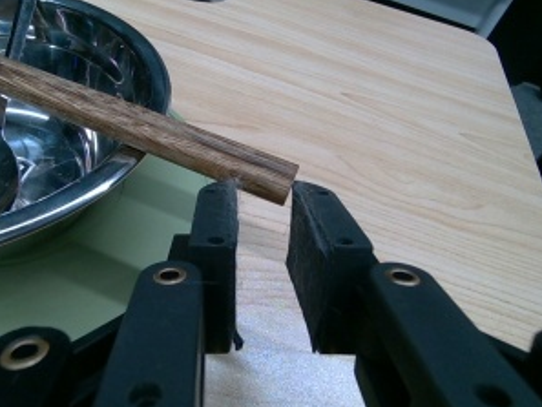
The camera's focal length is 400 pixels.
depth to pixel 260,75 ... 9.7 in.
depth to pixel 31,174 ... 5.5 in.
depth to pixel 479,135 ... 10.1 in.
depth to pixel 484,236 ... 7.8 in.
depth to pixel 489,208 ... 8.4 in.
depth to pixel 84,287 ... 5.0 in.
